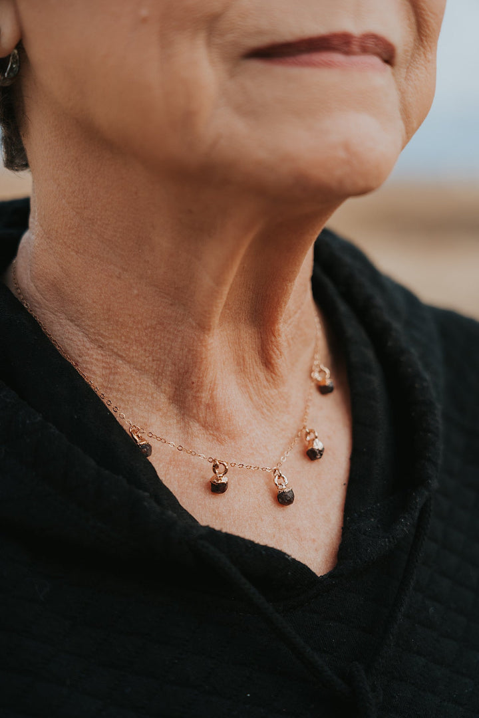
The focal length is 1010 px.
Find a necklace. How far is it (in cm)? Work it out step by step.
Location: (216, 465)
Edges: (18, 296), (319, 458)
Size in pixels = √((319 − 18)² + (458 − 296)²) = 342 px
Actual size ≈ 12.5 cm
Distance from the camera = focal length × actual size ÷ size in pixels = 1010 × 12.5 ÷ 342 = 36.9 cm
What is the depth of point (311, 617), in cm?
34.0
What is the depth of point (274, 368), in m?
0.391
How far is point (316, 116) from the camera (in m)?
0.310
